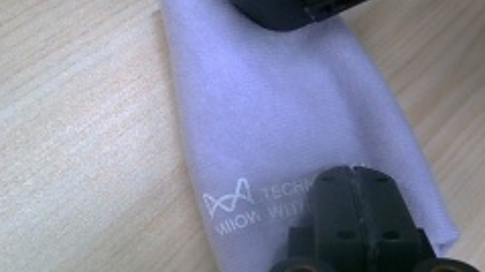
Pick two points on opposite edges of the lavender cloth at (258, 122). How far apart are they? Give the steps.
True span ≈ 4.8 cm
Endpoints: (185, 145), (385, 83)
Span in pixels = √((385 − 185)² + (145 − 83)²) = 209 px
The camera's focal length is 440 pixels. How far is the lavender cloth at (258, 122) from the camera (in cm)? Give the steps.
Distance from the camera = focal length × true span / span in pixels = 440 × 4.8 / 209 = 10.1 cm
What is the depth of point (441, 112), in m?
0.151
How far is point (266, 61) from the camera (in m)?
0.094
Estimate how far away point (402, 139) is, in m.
0.101
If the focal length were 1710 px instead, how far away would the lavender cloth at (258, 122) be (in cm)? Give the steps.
Distance from the camera = focal length × true span / span in pixels = 1710 × 4.8 / 209 = 39.3 cm
